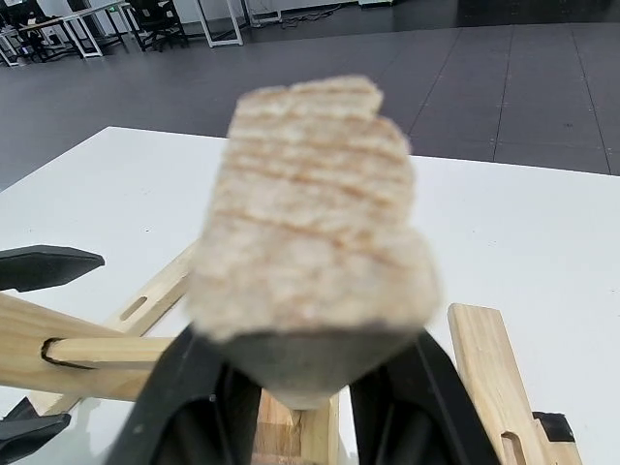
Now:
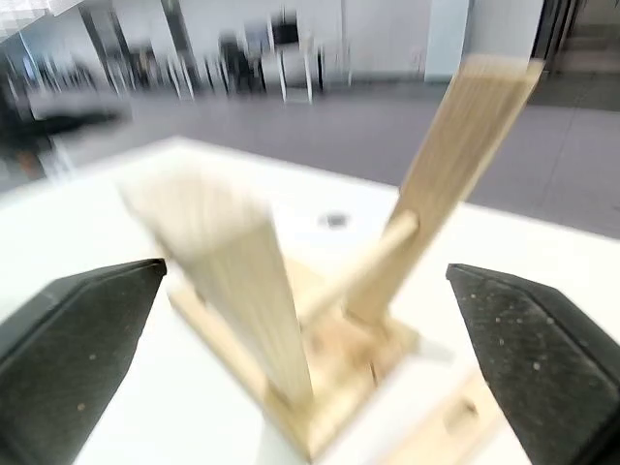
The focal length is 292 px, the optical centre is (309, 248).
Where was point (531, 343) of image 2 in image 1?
on the gripper
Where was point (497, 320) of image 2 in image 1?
on the gripper
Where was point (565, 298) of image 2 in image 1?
on the gripper
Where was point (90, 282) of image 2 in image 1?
on the gripper
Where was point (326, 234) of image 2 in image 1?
hidden
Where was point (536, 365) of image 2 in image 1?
on the gripper
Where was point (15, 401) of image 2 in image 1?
on the gripper
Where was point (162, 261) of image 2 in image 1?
on the gripper
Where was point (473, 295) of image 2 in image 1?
on the gripper
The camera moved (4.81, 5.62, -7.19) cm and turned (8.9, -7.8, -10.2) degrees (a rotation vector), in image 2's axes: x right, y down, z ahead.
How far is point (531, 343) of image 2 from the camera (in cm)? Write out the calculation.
In image 1: it moves with the camera, so can't triangulate
Depth by eye ≈ 6.3 cm
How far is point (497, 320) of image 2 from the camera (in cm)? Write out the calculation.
In image 1: it moves with the camera, so can't triangulate
Depth by eye ≈ 7.4 cm
